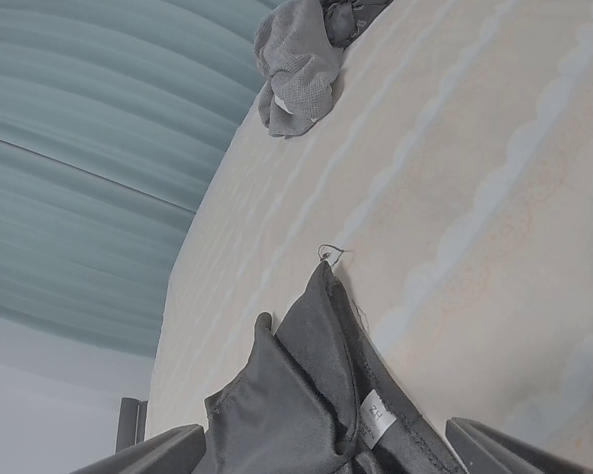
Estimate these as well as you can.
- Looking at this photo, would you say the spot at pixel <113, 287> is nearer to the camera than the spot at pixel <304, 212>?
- No.
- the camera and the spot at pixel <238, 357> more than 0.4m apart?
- No.
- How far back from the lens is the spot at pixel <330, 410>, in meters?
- Roughly 0.122m.
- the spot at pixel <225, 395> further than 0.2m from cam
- Yes.
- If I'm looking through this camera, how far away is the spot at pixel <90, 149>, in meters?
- Estimated at 1.263m.
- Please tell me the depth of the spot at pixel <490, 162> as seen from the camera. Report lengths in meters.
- I'd estimate 0.114m.
